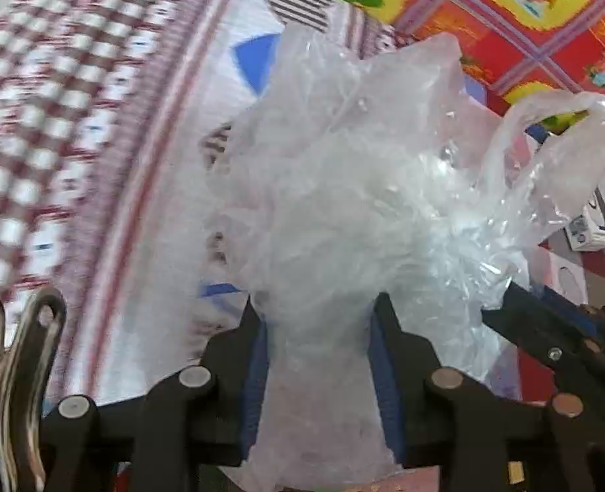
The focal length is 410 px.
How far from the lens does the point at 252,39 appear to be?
0.284 m

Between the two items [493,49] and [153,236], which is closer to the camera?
[153,236]

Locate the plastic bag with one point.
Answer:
(366, 202)

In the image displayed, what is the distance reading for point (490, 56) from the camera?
0.385 meters

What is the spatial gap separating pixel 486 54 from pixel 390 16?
12.1cm

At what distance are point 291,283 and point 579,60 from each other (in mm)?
456

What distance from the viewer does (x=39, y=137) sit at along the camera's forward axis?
0.622ft

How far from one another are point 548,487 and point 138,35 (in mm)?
311

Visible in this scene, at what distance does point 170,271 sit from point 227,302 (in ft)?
0.112

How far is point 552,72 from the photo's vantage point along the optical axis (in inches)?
14.96

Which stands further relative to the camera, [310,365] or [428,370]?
[310,365]

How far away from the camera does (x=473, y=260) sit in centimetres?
11.8

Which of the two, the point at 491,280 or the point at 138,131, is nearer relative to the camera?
the point at 491,280

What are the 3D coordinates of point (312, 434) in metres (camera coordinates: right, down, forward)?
(0.003, 0.066, 0.131)

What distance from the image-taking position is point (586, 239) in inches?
14.54

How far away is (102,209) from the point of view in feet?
0.645

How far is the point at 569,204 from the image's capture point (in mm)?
114

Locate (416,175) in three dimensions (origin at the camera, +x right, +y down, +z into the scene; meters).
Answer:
(0.033, -0.020, 0.114)
